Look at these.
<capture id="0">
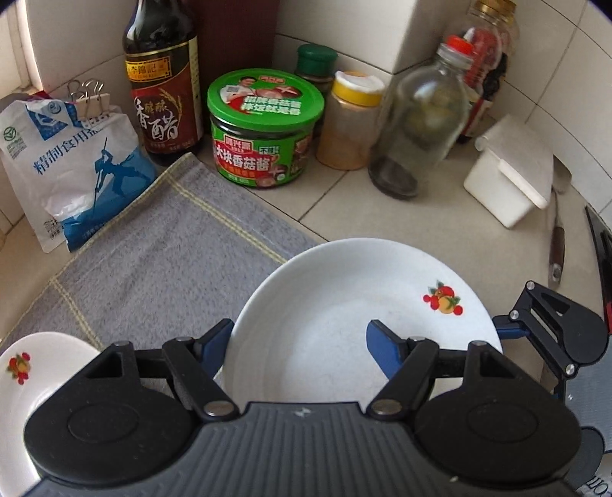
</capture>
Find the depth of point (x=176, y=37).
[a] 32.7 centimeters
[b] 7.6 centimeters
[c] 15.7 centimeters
[c]
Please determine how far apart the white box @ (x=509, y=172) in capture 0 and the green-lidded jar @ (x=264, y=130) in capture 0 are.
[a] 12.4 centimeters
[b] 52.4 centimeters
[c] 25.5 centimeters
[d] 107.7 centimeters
[c]
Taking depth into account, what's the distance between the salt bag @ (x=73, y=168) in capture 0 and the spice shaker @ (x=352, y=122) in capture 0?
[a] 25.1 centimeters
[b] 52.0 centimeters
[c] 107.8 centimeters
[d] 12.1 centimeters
[a]
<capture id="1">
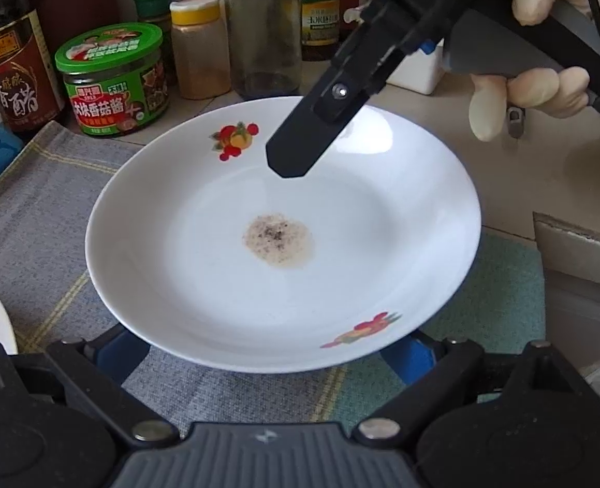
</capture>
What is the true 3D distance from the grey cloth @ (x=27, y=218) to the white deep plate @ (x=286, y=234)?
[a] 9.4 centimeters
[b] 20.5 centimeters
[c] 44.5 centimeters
[b]
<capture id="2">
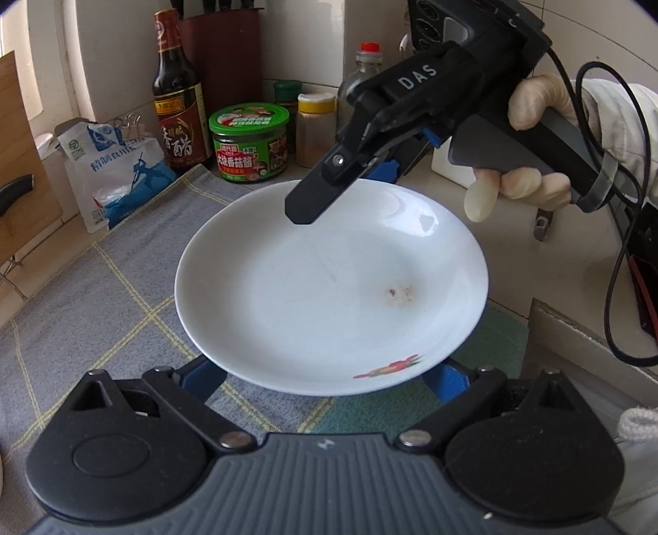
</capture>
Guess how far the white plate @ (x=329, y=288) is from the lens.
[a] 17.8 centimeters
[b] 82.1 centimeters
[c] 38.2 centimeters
[a]
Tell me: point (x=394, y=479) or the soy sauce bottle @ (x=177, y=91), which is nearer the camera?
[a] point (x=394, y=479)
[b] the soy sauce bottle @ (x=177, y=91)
[a]
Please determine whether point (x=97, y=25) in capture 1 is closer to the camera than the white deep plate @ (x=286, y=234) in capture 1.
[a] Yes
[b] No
[b]
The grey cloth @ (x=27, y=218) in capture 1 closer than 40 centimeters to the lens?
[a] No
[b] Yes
[b]
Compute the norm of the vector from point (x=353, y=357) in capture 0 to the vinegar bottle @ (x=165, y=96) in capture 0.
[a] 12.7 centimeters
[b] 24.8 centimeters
[b]
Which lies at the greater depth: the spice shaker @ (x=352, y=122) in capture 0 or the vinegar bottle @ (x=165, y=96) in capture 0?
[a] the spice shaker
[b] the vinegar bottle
[a]
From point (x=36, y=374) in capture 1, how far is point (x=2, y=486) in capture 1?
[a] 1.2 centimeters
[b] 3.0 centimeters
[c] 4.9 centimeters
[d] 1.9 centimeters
[c]
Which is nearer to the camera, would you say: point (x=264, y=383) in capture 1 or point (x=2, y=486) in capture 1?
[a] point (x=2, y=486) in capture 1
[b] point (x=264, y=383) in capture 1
[a]
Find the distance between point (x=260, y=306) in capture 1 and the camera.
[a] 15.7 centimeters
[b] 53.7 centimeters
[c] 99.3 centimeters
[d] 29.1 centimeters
[a]
